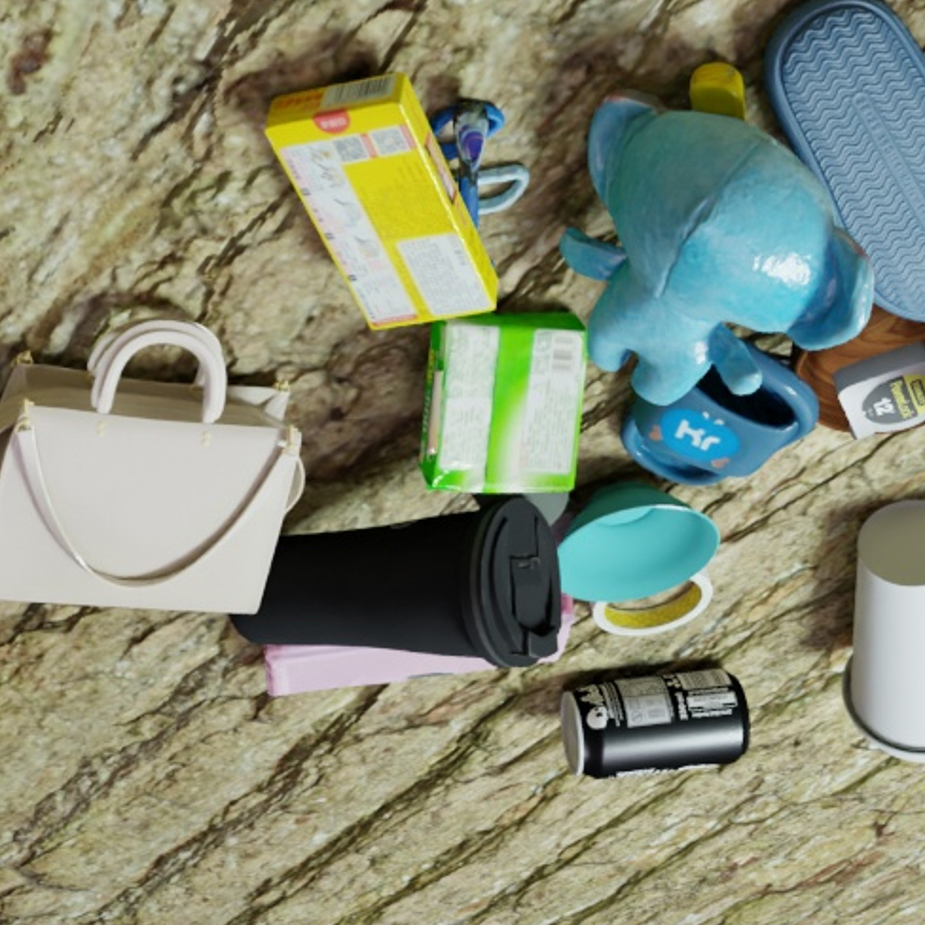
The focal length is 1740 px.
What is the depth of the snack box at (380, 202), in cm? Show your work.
Edge pixels: (329, 86), (433, 321)
Real size across the line of sight ≈ 13.6 cm
Size in pixels = √((433 − 329)² + (321 − 86)²) = 257 px
Depth = focal length × real size ÷ size in pixels = 1740 × 13.6 ÷ 257 = 92.1 cm
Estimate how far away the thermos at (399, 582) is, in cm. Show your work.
Edge pixels: (231, 618), (556, 649)
Real size across the line of sight ≈ 21.2 cm
Size in pixels = √((556 − 231)² + (649 − 618)²) = 326 px
Depth = focal length × real size ÷ size in pixels = 1740 × 21.2 ÷ 326 = 113.2 cm
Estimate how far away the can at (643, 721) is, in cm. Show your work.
Edge pixels: (561, 730), (748, 710)
Real size across the line of sight ≈ 15.7 cm
Size in pixels = √((748 − 561)² + (730 − 710)²) = 188 px
Depth = focal length × real size ÷ size in pixels = 1740 × 15.7 ÷ 188 = 145.3 cm
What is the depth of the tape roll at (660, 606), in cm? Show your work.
Edge pixels: (590, 620), (713, 586)
Real size across the line of sight ≈ 9.8 cm
Size in pixels = √((713 − 590)² + (620 − 586)²) = 128 px
Depth = focal length × real size ÷ size in pixels = 1740 × 9.8 ÷ 128 = 133.2 cm
